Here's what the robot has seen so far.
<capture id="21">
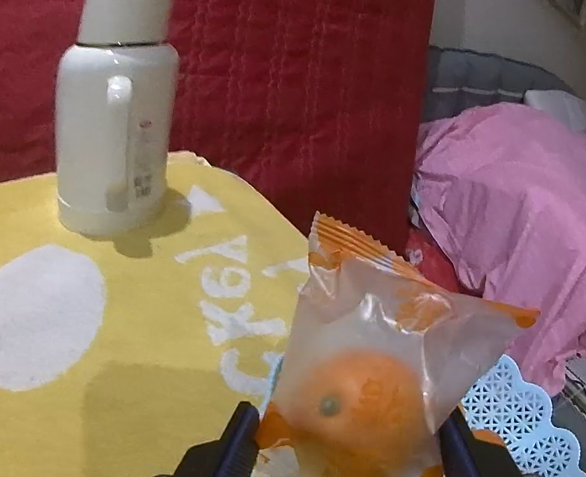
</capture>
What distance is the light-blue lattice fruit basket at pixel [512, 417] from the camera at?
The light-blue lattice fruit basket at pixel [512, 417] is at a depth of 9.2 inches.

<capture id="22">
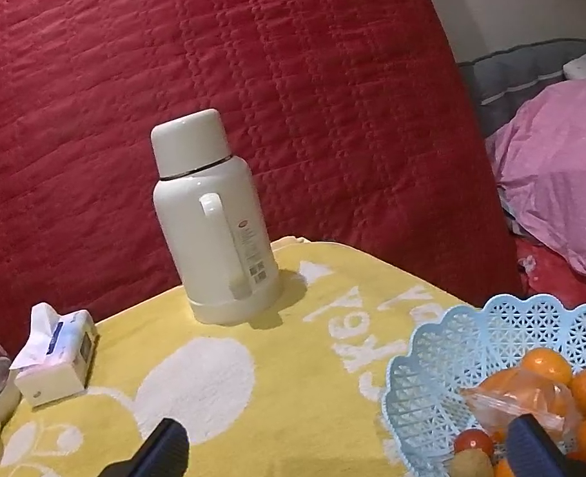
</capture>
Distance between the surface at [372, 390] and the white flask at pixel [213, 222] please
The distance from the surface at [372, 390] to the white flask at pixel [213, 222] is 8.8 inches.

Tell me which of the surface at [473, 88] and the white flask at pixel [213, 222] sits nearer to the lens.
From the camera's viewpoint, the closer of the surface at [473, 88] and the white flask at pixel [213, 222] is the white flask at pixel [213, 222].

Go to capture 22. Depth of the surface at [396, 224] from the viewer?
The camera sees the surface at [396, 224] at a depth of 41.9 inches.

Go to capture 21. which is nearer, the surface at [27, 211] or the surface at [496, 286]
Of the surface at [27, 211] and the surface at [496, 286], the camera is closer to the surface at [27, 211].

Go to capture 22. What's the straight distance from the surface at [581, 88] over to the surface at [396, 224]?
The distance from the surface at [581, 88] to the surface at [396, 224] is 38.5 inches.

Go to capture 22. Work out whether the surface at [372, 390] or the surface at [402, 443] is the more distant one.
In terms of distance to the camera, between the surface at [372, 390] and the surface at [402, 443] the larger belongs to the surface at [372, 390].

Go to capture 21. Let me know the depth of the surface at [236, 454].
The surface at [236, 454] is at a depth of 3.3 inches.

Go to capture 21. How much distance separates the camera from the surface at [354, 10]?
The range from the camera to the surface at [354, 10] is 37.2 inches.

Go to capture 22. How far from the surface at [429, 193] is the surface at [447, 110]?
The segment joining the surface at [447, 110] and the surface at [429, 193] has a length of 11.2 inches.

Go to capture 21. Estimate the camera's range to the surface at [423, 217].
Seen from the camera, the surface at [423, 217] lies at a depth of 49.5 inches.

